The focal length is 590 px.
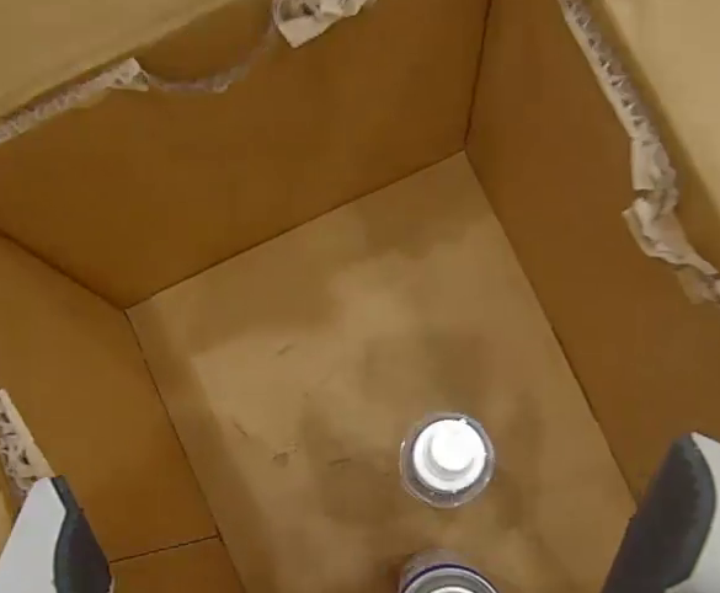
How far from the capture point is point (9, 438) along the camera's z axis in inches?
7.53

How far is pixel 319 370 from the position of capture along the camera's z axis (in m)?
0.33

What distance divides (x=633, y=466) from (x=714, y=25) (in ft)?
0.64

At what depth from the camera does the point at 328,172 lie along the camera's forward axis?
1.075 ft

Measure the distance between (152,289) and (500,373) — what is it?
20.1 centimetres

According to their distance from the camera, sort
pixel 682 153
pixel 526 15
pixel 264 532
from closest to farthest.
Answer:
pixel 682 153
pixel 526 15
pixel 264 532

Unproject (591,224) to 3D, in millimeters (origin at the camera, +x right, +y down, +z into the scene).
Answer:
(91, -27, 238)

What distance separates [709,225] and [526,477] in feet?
0.57

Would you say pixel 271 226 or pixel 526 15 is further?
pixel 271 226

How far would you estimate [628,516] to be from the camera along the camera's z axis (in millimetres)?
295

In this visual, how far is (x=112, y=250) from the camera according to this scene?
306 millimetres

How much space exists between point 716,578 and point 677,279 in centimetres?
14.1

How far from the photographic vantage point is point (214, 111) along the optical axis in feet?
0.84

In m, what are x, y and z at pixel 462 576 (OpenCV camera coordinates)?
(0.039, 0.108, 0.212)

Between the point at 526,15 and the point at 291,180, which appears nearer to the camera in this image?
the point at 526,15

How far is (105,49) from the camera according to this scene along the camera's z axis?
221 mm

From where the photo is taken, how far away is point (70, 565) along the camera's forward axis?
95 mm
